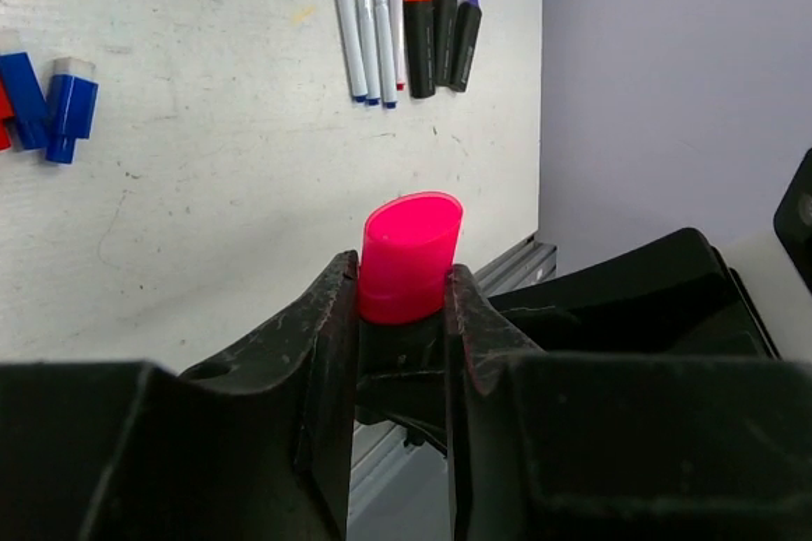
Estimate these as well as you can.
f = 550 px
> When you look at this photo, can you tell me which of the two, the orange highlighter or the magenta cap, is positioned farther away from the camera that took it? Reply in plain English.
When the orange highlighter and the magenta cap are compared by camera distance, the farther is the orange highlighter.
> Do you know how wide the magenta cap is in m? Reply in plain English.
From the image, the width of the magenta cap is estimated at 0.023 m.
> how far away is the thin white pen at x=382, y=13 from the camera in this shot
Use m. Reply in plain English.
In camera coordinates, the thin white pen at x=382, y=13 has a depth of 0.379 m.
